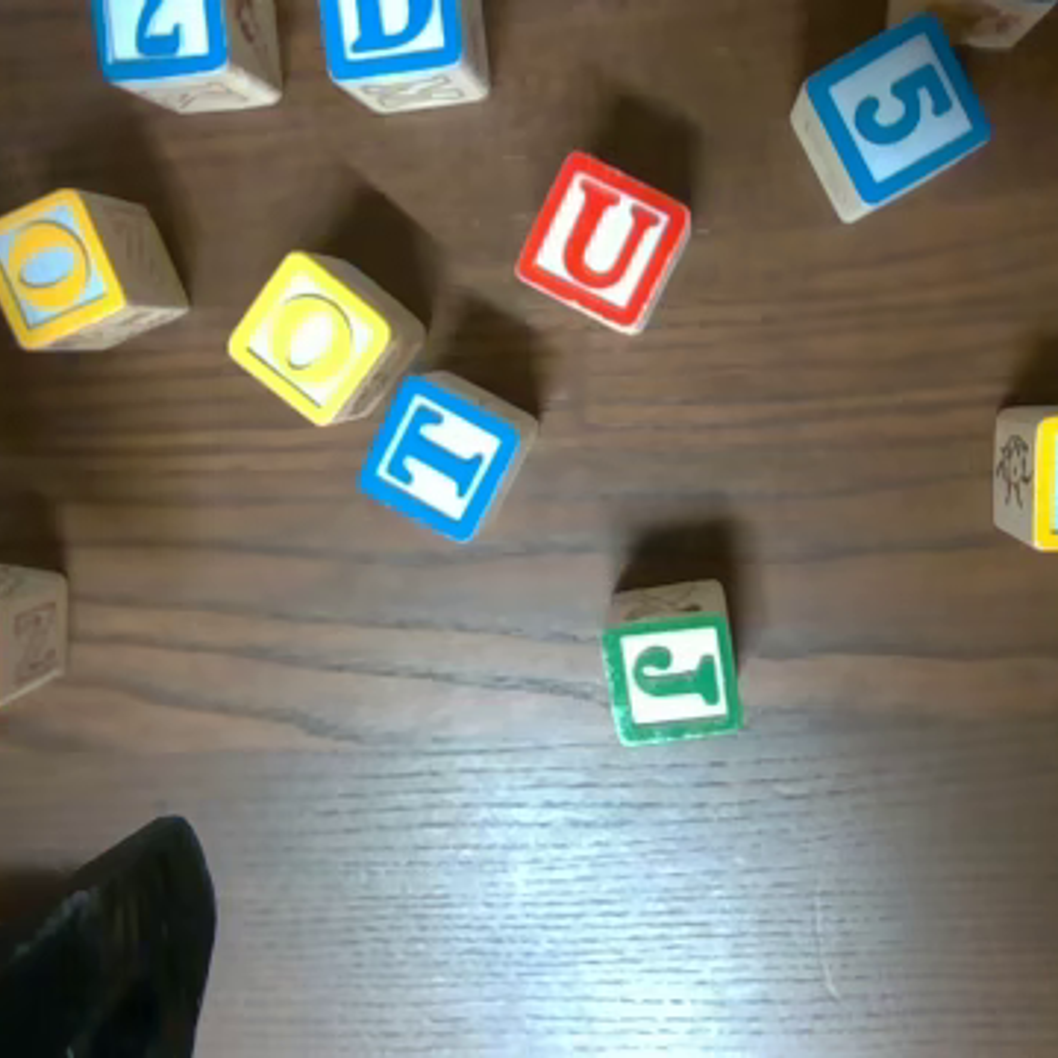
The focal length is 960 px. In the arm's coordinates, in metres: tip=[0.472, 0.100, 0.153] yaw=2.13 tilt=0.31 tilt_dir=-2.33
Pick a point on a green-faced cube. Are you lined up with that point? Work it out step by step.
Green-faced cube: at (668, 656)
Spot straight below the gripper: (659, 595)
Offset right in the image ≈ 0.002 m
Offset up in the image ≈ -0.013 m
Image right, in the arm's axes = (cos(yaw), sin(yaw)) = (cos(2.13), sin(2.13)) = (-0.531, 0.848)
Image up, in the arm's axes = (-sin(yaw), cos(yaw)) = (-0.848, -0.531)
Move = offset right × image right + offset up × image up = 0.002 × (-0.531, 0.848) + (-0.013) × (-0.848, -0.531) = (0.010, 0.009) m
New position = tip + move = (0.472, 0.100) + (0.010, 0.009) = (0.482, 0.109) m
Distance to move = √(0.010² + 0.009²) = 0.013 m
Lined up (within 0.02 m)? 0.013 < 0.02, so yes
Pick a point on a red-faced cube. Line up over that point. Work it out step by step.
Red-faced cube: at (609, 233)
Spot straight below the gripper: (659, 595)
Offset right in the image ≈ -0.012 m
Offset up in the image ≈ 0.083 m
Image right, in the arm's axes = (cos(yaw), sin(yaw)) = (cos(2.13), sin(2.13)) = (-0.531, 0.848)
Image up, in the arm's axes = (-sin(yaw), cos(yaw)) = (-0.848, -0.531)
Move = offset right × image right + offset up × image up = -0.012 × (-0.531, 0.848) + 0.083 × (-0.848, -0.531) = (-0.064, -0.054) m
New position = tip + move = (0.472, 0.100) + (-0.064, -0.054) = (0.408, 0.046) m
Distance to move = √((-0.064)² + (-0.054)²) = 0.084 m
Lined up before moving (within 0.02 m)? 0.084 ≥ 0.02, so no
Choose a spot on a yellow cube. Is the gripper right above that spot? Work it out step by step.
Yellow cube: at (74, 260)
Spot straight below the gripper: (659, 595)
Offset right in the image ≈ -0.136 m
Offset up in the image ≈ 0.079 m
Image right, in the arm's axes = (cos(yaw), sin(yaw)) = (cos(2.13), sin(2.13)) = (-0.531, 0.848)
Image up, in the arm's axes = (-sin(yaw), cos(yaw)) = (-0.848, -0.531)
Move = offset right × image right + offset up × image up = -0.136 × (-0.531, 0.848) + 0.079 × (-0.848, -0.531) = (0.005, -0.157) m
New position = tip + move = (0.472, 0.100) + (0.005, -0.157) = (0.477, -0.057) m
Distance to move = √(0.005² + (-0.157)²) = 0.157 m
Lined up (within 0.02 m)? 0.157 ≥ 0.02, so no
